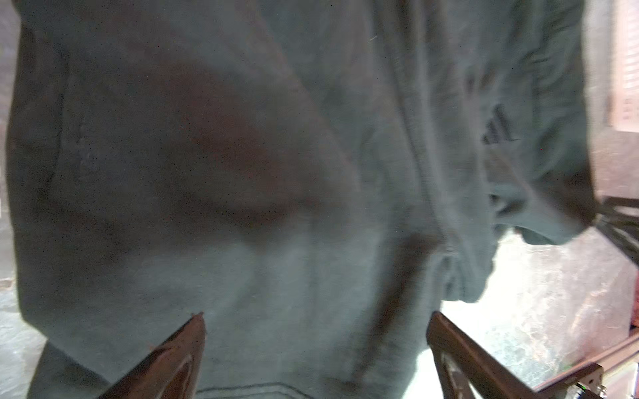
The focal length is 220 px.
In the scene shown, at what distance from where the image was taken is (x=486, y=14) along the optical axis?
226 mm

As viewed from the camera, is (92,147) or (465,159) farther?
(465,159)

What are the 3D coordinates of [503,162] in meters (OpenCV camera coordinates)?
(0.202, -0.036, 0.244)

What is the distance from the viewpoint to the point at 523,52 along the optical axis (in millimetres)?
240

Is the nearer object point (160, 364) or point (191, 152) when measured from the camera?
point (160, 364)

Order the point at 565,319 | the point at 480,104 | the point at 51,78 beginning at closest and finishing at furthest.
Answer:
the point at 51,78 < the point at 480,104 < the point at 565,319

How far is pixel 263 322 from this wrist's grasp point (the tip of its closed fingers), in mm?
94

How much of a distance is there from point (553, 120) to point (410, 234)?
0.730 ft

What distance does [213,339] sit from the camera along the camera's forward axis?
0.164 meters

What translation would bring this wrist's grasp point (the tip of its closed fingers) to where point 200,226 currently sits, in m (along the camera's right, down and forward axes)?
(-0.080, -0.032, 0.062)

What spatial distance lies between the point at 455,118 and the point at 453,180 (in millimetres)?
49

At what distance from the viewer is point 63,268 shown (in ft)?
0.433

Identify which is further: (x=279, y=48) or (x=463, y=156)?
(x=463, y=156)

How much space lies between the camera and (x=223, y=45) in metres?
0.150

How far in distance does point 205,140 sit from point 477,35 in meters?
0.271

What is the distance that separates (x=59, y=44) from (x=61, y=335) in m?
0.157

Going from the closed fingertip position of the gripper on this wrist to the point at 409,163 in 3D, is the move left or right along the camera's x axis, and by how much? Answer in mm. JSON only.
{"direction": "right", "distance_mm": 71}

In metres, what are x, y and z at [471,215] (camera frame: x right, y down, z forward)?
(0.124, 0.014, 0.180)

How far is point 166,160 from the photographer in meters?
0.146

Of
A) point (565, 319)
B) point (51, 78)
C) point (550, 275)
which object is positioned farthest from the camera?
point (565, 319)

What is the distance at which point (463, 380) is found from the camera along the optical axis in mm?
79

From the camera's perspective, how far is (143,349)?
5.93 inches

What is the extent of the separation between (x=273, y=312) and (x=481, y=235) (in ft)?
0.568

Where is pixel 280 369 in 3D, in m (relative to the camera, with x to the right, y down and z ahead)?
(-0.029, 0.127, 0.178)

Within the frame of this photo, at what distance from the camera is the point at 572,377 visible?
370 millimetres

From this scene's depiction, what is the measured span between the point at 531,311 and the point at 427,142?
33.9 centimetres

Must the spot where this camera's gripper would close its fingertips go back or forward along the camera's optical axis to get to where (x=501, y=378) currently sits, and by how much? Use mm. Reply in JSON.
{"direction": "back", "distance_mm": 32}
